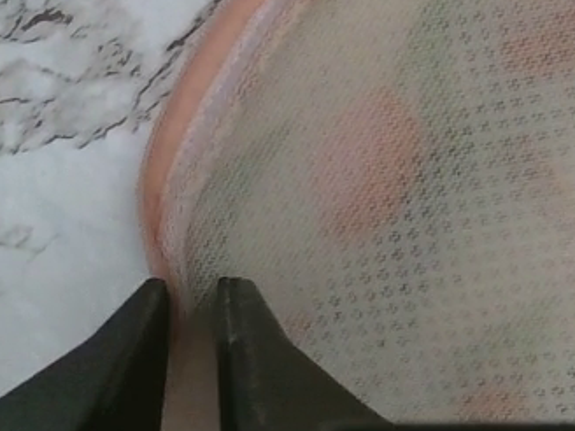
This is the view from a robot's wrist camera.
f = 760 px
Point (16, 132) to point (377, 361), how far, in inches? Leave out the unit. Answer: 3
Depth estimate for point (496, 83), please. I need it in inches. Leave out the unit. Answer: 6
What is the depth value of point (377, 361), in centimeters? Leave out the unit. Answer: 15
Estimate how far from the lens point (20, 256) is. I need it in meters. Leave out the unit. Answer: 0.15
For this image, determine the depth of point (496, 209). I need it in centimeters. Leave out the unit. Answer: 15
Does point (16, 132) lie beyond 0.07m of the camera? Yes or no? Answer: Yes
